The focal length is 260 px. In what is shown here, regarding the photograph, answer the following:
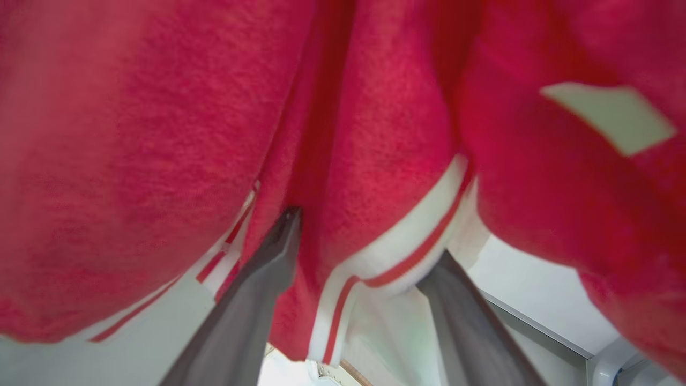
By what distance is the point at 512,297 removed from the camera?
2.233ft

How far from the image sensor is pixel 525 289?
651 mm

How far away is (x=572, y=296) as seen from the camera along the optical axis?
58.8 cm

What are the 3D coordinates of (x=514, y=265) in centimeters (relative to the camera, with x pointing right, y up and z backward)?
(42.6, -13.9, -65.0)

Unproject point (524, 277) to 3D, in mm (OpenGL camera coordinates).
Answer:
(449, -169, -644)

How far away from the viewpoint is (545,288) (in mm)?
620

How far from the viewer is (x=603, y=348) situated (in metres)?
0.581

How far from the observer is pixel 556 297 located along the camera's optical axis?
61.1cm

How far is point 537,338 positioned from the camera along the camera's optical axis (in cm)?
69.4

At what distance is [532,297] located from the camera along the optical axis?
0.646m

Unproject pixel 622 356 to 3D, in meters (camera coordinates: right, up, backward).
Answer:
(0.640, -0.338, -0.558)

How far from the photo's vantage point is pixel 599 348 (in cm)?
58.5
